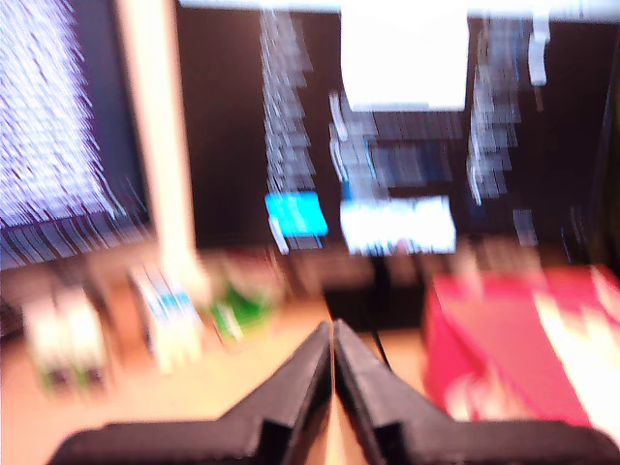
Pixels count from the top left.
Need depth of the shoebox at 504,358 from the camera. Give it in cm. Answer: 39.3 centimeters
If I'm looking through this camera, how far away is pixel 547,365? Give it in cm. Answer: 38.3 centimeters
What's the distance from my viewpoint to pixel 31,397? Give it in cm. Answer: 49.5 centimeters
How far away does pixel 307,146 sit from the point where this was shot? Give it in cm. Answer: 52.7 centimeters
Would you say pixel 548,15 lies more than 70 centimeters from where the camera is? Reply YES or NO. Answer: NO
How far does pixel 576,130 lie from the point of view of this shot? Give it in cm. Answer: 57.5 centimeters
